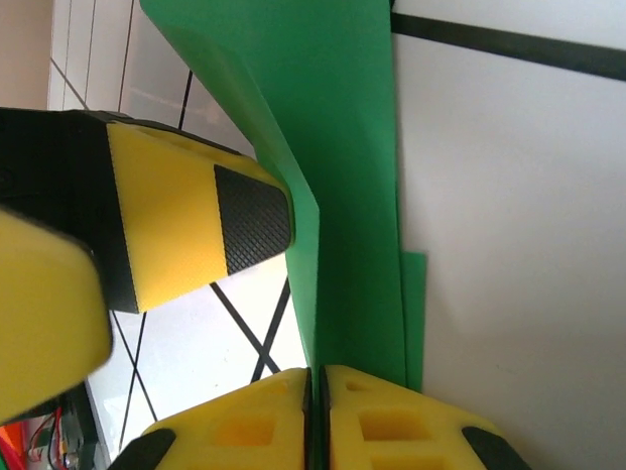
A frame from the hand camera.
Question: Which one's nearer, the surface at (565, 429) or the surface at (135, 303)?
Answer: The surface at (565, 429) is the nearer one.

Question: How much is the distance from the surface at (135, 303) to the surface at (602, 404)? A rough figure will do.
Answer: That's roughly 11 cm.

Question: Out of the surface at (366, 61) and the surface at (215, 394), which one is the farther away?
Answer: Farther: the surface at (215, 394)

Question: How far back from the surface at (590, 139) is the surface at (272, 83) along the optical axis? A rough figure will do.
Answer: Roughly 4 cm.

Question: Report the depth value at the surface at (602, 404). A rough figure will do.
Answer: Its depth is about 6 cm.

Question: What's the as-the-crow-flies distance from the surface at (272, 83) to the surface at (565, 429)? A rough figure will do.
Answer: It comes to 9 cm.

